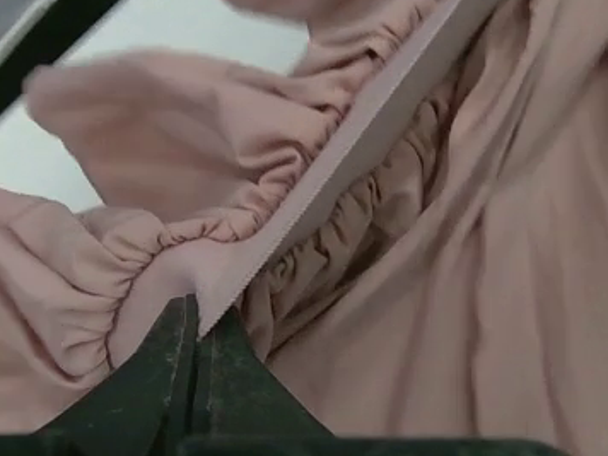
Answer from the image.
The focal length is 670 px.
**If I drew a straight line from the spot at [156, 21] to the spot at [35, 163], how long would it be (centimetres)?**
17.6

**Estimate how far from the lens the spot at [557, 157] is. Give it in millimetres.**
229

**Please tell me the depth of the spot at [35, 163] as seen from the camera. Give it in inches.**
22.5

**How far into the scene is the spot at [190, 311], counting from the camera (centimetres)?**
13.1

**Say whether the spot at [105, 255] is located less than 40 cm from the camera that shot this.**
Yes

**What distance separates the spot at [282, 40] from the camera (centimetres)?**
60.2

